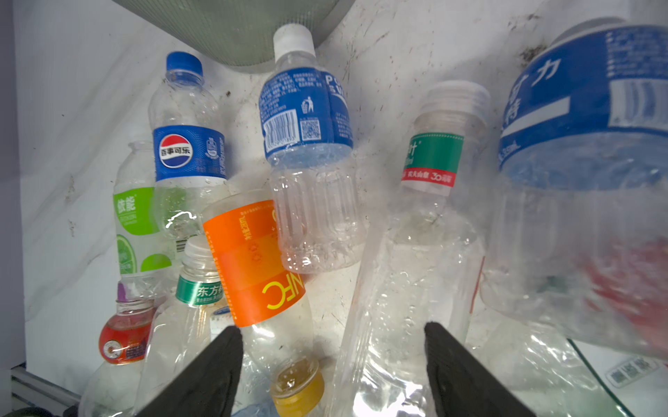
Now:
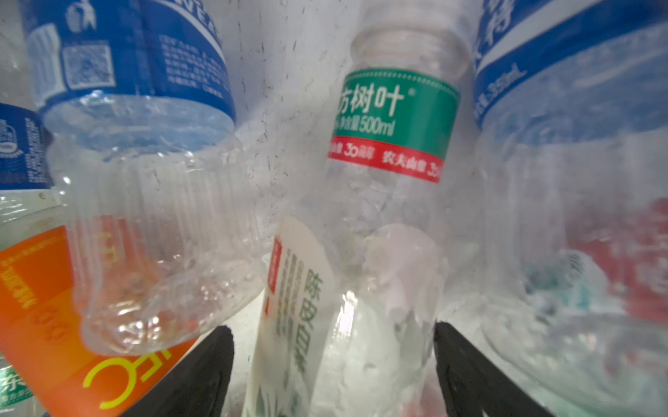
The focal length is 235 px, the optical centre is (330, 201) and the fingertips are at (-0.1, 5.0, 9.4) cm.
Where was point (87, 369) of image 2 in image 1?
[265, 283]
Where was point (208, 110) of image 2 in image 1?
[344, 149]
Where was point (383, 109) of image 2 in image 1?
[434, 157]
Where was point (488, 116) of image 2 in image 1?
[503, 167]
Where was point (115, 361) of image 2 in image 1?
[277, 284]
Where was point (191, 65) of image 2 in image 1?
[345, 126]
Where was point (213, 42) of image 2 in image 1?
[349, 110]
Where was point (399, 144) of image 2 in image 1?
[441, 177]
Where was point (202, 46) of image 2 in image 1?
[347, 114]
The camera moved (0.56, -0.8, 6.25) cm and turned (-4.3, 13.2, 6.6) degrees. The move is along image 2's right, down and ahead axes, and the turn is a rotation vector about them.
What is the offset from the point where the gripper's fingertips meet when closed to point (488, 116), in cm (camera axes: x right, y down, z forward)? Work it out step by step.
Same point in image 1: (503, 167)
Lens distortion: small
With the camera's turn undone = (503, 167) rotated by (4.3, -13.2, -6.6) degrees = (427, 139)
Disparity in x = 427 - 488 = -61 px
Pixels from centre = 427 - 330 = 97 px
Depth = (focal length * move right - pixels from centre * move ahead) / disparity = (235 * 0.56 - 97 * 6.25) / (-61) = (131.6 - 606.25) / (-61) = -474.65 / (-61) = 7.8 cm
Right of the camera ≈ 5.2 cm
Down from the camera ≈ -2.6 cm
Offset = (right, down, depth) - fingertips = (5.2, -2.6, 7.8) - (-0.1, 5.0, 9.4) = (5.3, -7.6, -1.6) cm
Between the fingers? no
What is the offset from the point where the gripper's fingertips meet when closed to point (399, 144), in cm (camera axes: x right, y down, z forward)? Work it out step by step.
Same point in image 1: (441, 177)
Lens distortion: small
With the camera's turn undone = (441, 177) rotated by (4.3, -13.2, -6.6) degrees = (377, 153)
Disparity in x = 377 - 399 = -22 px
Pixels from centre = 377 - 330 = 47 px
Depth = (focal length * move right - pixels from centre * move ahead) / disparity = (235 * 0.56 - 47 * 6.25) / (-22) = (131.6 - 293.75) / (-22) = -162.15 / (-22) = 7.4 cm
Right of the camera = (x - centre x) * depth / focal length = (399 - 330) * 7.4 / 235 = 2.2 cm
Down from the camera = (y - centre y) * depth / focal length = (144 - 201) * 7.4 / 235 = -1.8 cm
Offset = (right, down, depth) - fingertips = (2.2, -1.8, 7.4) - (-0.1, 5.0, 9.4) = (2.3, -6.8, -2.0) cm
Between the fingers? no
